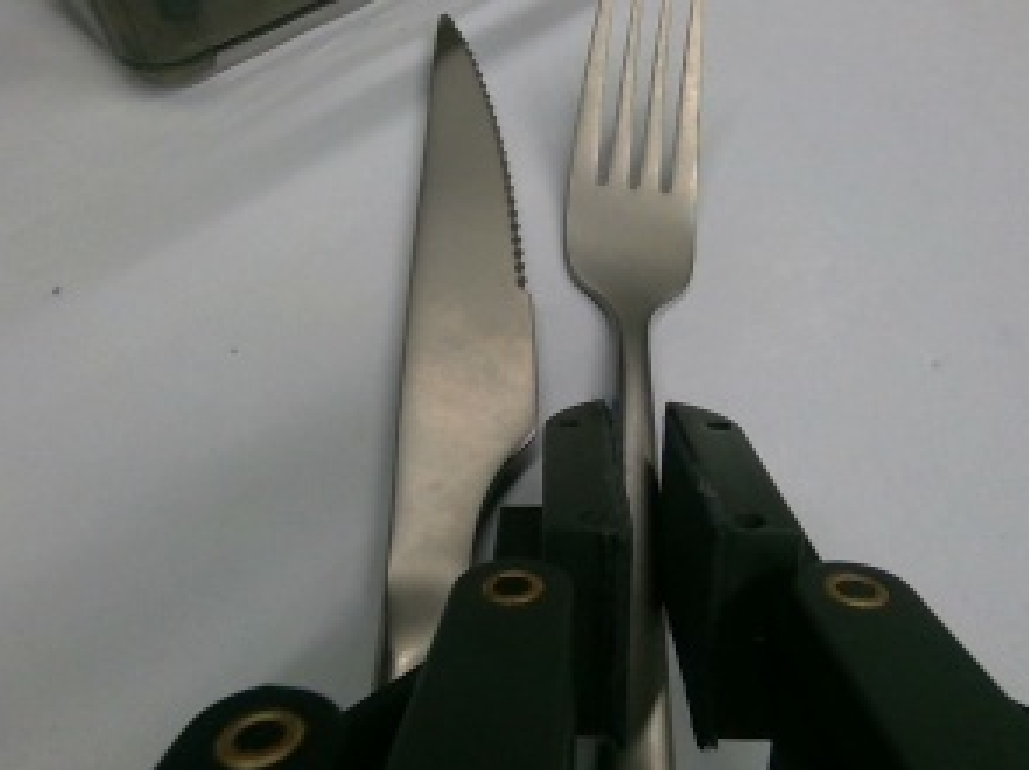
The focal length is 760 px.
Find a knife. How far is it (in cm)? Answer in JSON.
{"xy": [470, 407], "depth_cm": 11.8}
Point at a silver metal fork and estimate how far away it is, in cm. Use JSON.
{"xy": [635, 180], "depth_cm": 13.8}
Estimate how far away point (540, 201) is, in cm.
14.3
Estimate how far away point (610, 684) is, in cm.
7.9
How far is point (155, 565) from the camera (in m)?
0.109
